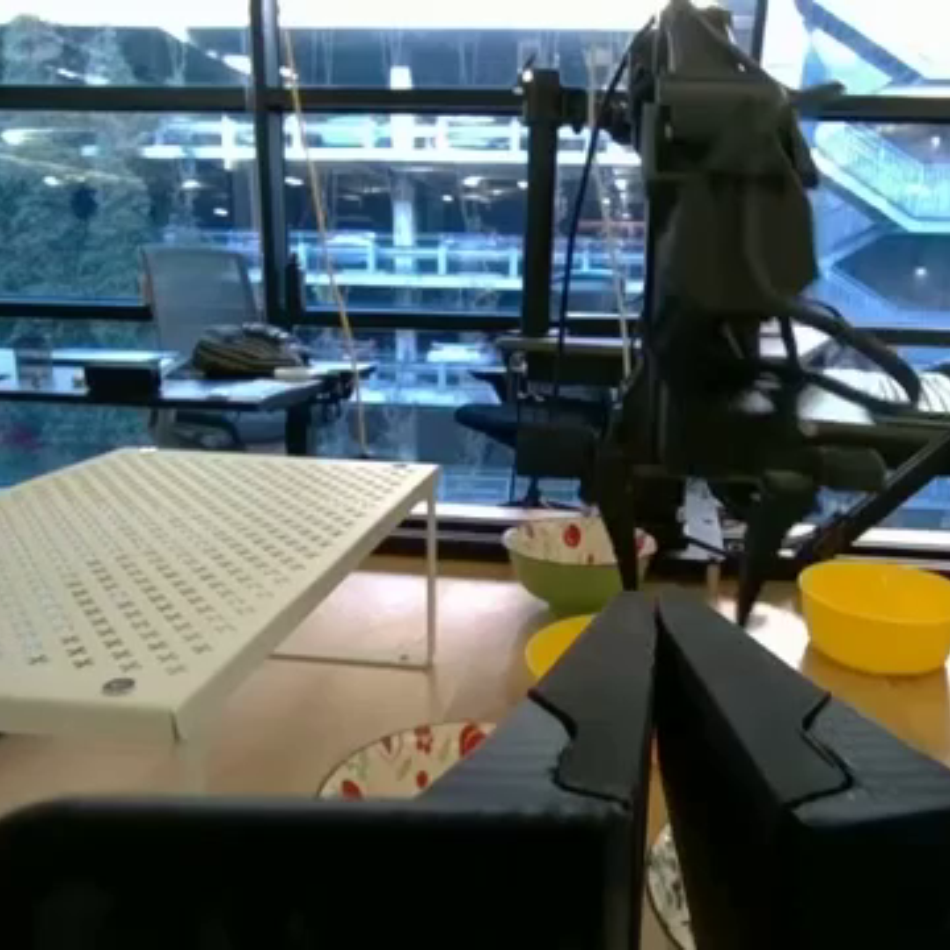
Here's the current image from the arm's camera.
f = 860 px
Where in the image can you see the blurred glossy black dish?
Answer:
Not in view
